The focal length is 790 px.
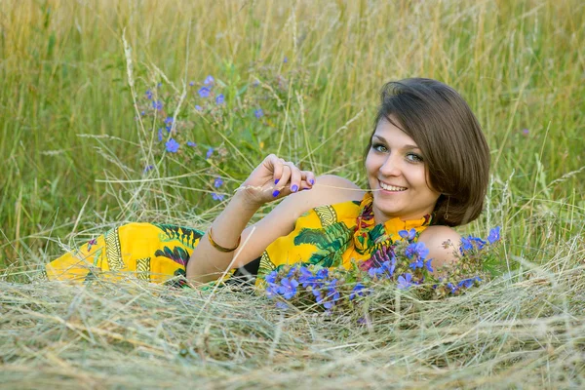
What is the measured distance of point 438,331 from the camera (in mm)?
2111

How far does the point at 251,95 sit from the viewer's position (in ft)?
12.0

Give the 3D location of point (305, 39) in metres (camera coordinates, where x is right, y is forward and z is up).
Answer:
(0.07, 4.29, 0.84)

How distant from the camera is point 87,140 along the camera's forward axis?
3.89 metres

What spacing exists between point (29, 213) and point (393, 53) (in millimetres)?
1994

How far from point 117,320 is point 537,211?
213 cm

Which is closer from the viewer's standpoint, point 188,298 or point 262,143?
point 188,298

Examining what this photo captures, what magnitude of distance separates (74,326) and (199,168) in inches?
71.3

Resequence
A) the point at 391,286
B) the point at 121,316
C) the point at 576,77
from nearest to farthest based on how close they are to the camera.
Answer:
the point at 121,316
the point at 391,286
the point at 576,77

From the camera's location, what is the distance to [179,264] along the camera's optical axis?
9.55 ft

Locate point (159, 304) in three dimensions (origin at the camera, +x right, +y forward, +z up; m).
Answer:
(-0.35, 2.07, -0.29)

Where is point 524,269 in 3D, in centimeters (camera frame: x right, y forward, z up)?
(78, 269, -25)

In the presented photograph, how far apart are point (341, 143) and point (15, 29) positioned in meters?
1.68

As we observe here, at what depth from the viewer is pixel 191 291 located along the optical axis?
2373mm

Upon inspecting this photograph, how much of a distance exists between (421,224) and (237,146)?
42.2 inches

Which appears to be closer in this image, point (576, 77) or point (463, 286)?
point (463, 286)

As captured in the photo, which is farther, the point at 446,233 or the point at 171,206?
the point at 171,206

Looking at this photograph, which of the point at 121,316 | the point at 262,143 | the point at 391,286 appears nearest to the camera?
the point at 121,316

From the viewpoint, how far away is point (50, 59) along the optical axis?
399cm

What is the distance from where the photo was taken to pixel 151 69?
3.93 metres

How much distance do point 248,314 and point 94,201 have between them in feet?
5.82

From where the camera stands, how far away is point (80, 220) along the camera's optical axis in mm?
3545

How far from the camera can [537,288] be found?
7.61 ft
